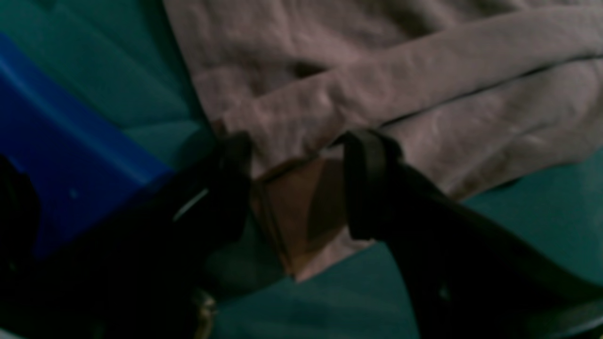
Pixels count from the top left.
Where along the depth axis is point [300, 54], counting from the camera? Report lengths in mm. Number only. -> 133
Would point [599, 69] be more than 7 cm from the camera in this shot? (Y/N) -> Y
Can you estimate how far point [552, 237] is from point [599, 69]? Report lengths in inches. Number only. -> 4.2
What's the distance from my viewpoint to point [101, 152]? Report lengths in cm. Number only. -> 10.1
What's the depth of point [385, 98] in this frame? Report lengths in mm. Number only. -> 121
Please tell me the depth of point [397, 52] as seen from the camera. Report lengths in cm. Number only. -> 12.8
